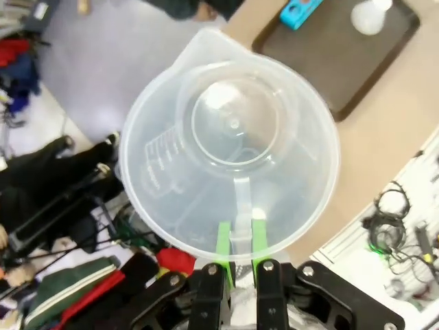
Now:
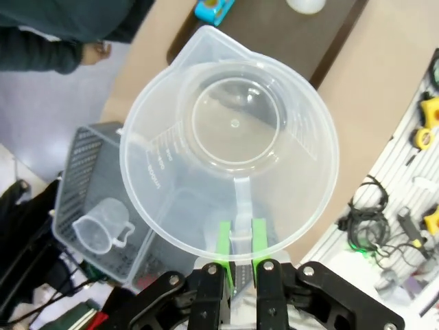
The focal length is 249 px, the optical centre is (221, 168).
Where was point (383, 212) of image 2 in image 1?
[403, 220]
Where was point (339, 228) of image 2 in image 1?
[362, 226]
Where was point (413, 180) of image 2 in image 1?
[435, 197]
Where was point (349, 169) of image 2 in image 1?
[380, 168]
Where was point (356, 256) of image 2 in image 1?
[373, 255]
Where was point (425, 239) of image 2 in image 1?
[435, 257]
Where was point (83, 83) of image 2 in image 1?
[149, 58]
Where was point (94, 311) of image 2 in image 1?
[113, 267]
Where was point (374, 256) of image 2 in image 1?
[388, 259]
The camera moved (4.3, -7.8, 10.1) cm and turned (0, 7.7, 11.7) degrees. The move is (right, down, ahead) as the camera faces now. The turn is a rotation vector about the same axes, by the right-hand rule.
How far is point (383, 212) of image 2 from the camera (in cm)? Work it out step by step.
Same point in image 1: (403, 220)
Lens distortion: too large to triangulate
Estimated depth ≈ 66.5 cm
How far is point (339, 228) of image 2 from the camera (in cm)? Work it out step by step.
Same point in image 1: (362, 226)
Lens distortion: too large to triangulate
Estimated depth ≈ 66.9 cm
